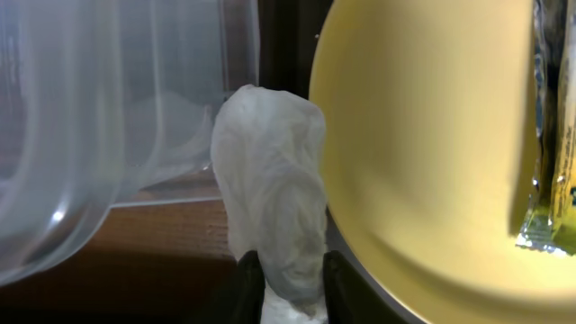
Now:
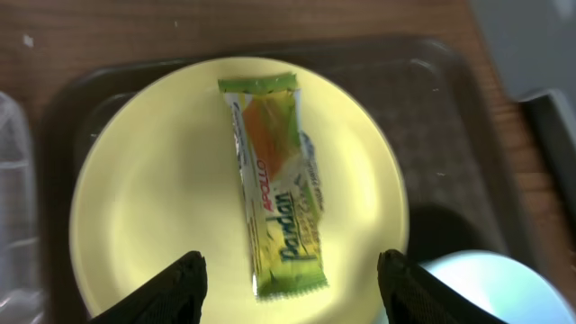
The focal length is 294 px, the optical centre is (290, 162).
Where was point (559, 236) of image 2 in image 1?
out of view
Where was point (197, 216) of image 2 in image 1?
[446, 113]
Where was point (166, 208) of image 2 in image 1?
[411, 91]
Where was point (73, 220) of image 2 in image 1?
[315, 75]
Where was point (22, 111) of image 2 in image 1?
out of view
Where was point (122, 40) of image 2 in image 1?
out of view
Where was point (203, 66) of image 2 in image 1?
out of view
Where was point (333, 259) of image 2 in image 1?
out of view
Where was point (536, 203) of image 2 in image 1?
out of view
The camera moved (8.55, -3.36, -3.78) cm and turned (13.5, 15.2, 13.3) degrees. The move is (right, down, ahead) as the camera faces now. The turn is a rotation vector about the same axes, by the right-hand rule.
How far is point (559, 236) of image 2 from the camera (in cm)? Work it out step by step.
Same point in image 1: out of view, so can't triangulate
Depth: about 22.2 cm
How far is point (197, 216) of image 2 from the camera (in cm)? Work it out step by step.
Same point in image 1: (446, 113)
Lens distortion: small
With the camera's turn undone = (446, 113) rotated by (-13.5, -15.2, -13.3) degrees = (349, 162)
Parallax in x = 349 - 197 = 152 px
Pixels from centre = 349 - 290 = 59 px
Depth = (focal length * move right - pixels from centre * move ahead) / parallax = (294 * 8.55 - 59 * (-3.78)) / 152 = (2513.7 - (-223.02)) / 152 = 2736.72 / 152 = 18.0 cm
